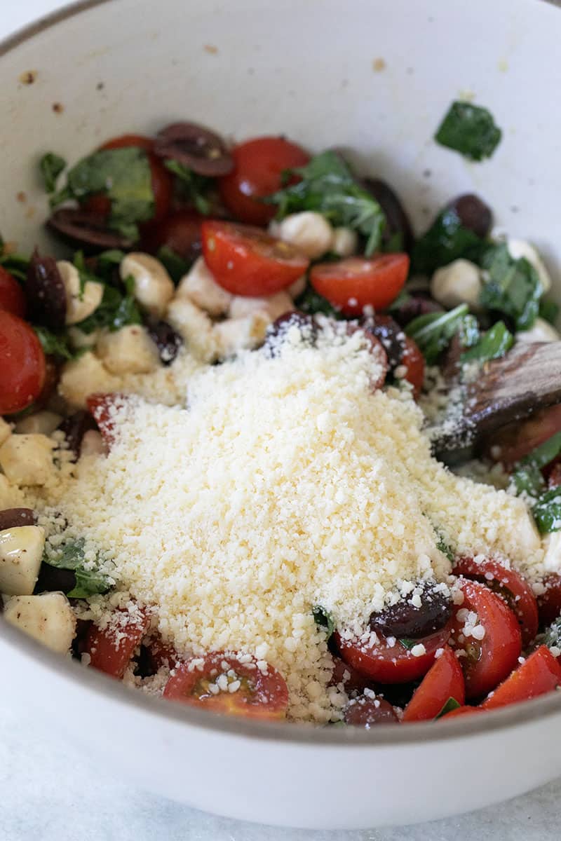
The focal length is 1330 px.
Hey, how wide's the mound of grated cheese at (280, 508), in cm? 11.4 centimetres
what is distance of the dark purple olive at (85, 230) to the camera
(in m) It's roughly 0.375 metres from the lens.
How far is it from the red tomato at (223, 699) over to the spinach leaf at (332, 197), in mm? Just about 168 millimetres.
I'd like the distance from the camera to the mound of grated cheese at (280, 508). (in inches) About 12.4 inches from the camera.
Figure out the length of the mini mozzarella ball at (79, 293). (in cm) 1.6 centimetres, roughly.
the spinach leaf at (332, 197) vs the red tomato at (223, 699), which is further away The spinach leaf, by depth.
